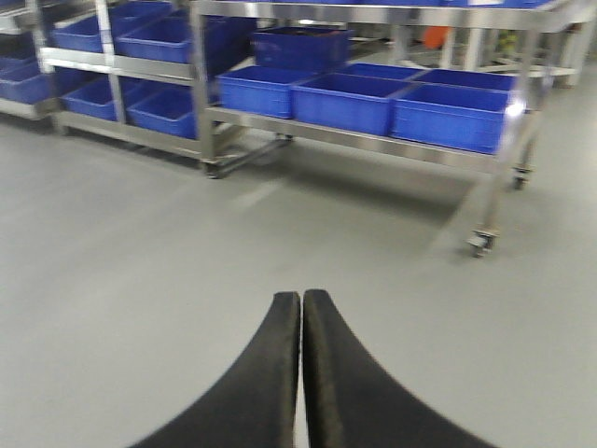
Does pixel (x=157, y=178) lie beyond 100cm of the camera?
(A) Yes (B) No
(A)
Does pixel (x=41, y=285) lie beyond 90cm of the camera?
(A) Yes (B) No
(A)
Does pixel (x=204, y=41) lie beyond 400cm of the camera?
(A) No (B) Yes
(A)
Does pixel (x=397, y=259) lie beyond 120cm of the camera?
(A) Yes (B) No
(A)
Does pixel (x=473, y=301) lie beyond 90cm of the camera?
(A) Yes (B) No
(A)
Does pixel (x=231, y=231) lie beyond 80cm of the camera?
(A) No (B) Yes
(B)
